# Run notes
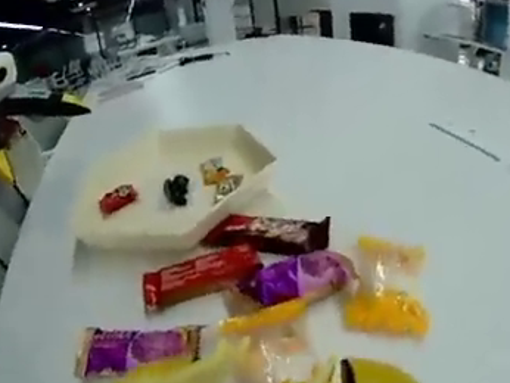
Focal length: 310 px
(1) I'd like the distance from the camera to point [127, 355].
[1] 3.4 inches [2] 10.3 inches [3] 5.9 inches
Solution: [3] 5.9 inches
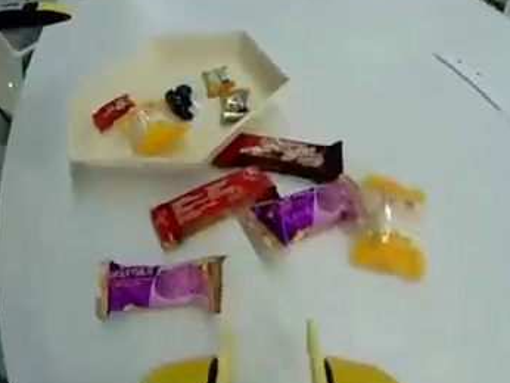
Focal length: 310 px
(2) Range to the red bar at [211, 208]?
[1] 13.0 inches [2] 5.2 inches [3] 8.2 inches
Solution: [3] 8.2 inches
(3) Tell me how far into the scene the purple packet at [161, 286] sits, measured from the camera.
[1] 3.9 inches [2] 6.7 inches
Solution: [2] 6.7 inches
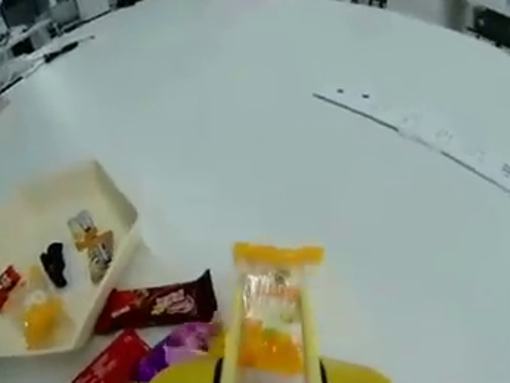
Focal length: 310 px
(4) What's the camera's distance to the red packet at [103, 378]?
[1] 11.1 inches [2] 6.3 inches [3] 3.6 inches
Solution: [2] 6.3 inches
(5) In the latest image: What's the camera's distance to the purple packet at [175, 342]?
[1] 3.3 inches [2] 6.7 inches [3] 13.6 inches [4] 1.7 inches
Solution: [2] 6.7 inches
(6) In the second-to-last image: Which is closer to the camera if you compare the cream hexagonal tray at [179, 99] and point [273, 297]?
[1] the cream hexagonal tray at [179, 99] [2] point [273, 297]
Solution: [2] point [273, 297]
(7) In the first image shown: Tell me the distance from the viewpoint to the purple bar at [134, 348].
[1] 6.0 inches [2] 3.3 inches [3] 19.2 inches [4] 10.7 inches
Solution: [1] 6.0 inches
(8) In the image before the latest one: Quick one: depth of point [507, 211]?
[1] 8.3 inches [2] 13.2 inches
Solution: [1] 8.3 inches
